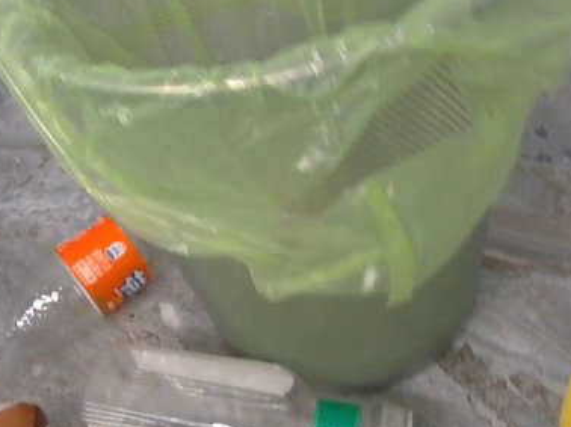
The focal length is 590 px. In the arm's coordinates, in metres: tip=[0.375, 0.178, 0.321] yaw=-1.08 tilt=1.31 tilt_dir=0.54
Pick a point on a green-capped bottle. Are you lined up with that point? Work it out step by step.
Green-capped bottle: at (237, 415)
Spot straight below the gripper: below the picture
Gap right in the picture: about -0.070 m
Gap up in the picture: about 0.132 m
Picture right, in the arm's axes = (cos(yaw), sin(yaw)) = (cos(-1.08), sin(-1.08)) = (0.471, -0.882)
Picture up, in the arm's axes = (-sin(yaw), cos(yaw)) = (0.882, 0.471)
Move = gap right * picture right + gap up * picture up = -0.070 * (0.471, -0.882) + 0.132 * (0.882, 0.471) = (0.083, 0.124) m
New position = tip + move = (0.375, 0.178) + (0.083, 0.124) = (0.458, 0.302) m
Distance to move = sqrt(0.083^2 + 0.124^2) = 0.149 m
Lined up (within 0.02 m)? 0.149 >= 0.02, so no
